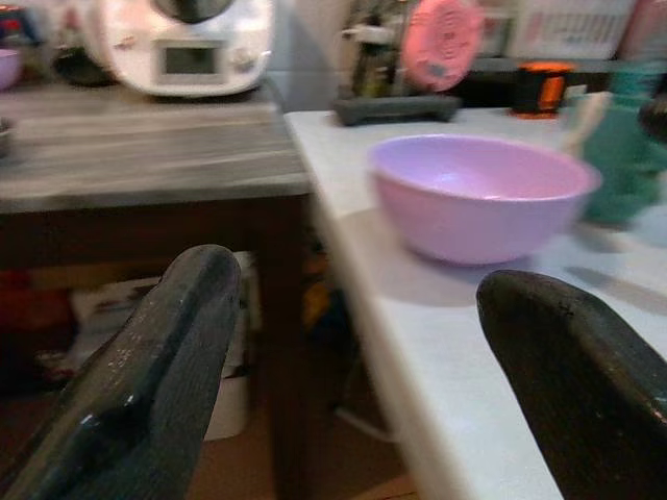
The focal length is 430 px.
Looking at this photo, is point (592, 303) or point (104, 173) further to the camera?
point (104, 173)

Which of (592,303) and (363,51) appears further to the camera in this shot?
(363,51)

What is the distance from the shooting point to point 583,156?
33.1 centimetres

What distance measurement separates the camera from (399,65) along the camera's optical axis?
730 mm

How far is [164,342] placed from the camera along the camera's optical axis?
2.46 inches

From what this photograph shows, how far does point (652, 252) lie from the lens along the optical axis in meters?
0.308

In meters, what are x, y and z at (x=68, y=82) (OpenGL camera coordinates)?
(-0.566, 0.349, -0.878)

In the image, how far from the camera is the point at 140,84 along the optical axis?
70.8 centimetres

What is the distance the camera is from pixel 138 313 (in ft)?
0.230

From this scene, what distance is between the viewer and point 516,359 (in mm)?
88

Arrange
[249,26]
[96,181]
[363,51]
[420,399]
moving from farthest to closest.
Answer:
[363,51], [249,26], [96,181], [420,399]

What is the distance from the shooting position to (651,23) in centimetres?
79.1

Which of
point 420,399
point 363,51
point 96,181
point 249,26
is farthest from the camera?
point 363,51

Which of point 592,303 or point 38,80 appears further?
point 38,80

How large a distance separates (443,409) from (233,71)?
70.5cm

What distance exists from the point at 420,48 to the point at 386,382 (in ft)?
2.015

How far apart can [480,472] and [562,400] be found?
0.339ft

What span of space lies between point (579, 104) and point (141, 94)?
754 millimetres

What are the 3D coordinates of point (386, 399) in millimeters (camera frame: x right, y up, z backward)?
(26, -80, -222)

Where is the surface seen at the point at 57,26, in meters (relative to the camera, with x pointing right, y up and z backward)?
(-0.572, 0.455, -0.856)

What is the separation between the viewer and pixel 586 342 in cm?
6.7

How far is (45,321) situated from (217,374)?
1144 mm

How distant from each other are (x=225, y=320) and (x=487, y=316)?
61mm
